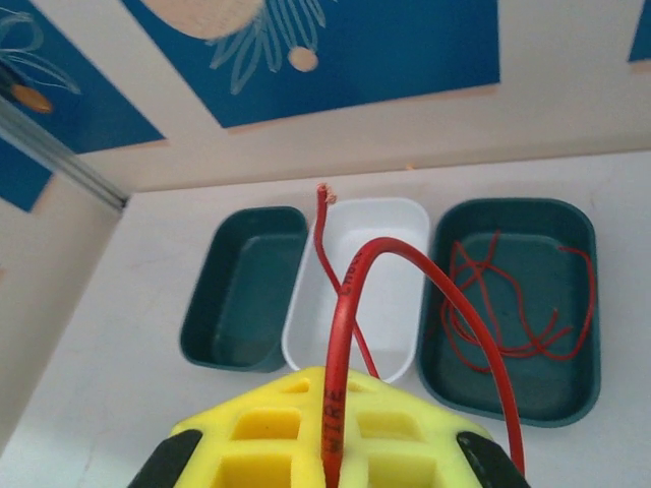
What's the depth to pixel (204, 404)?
approx. 55.9cm
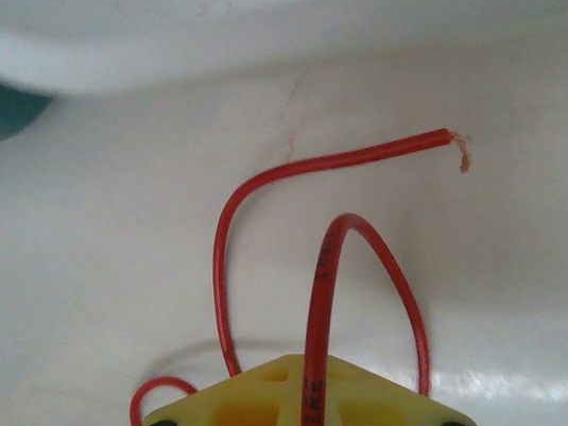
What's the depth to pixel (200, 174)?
approx. 12.0cm
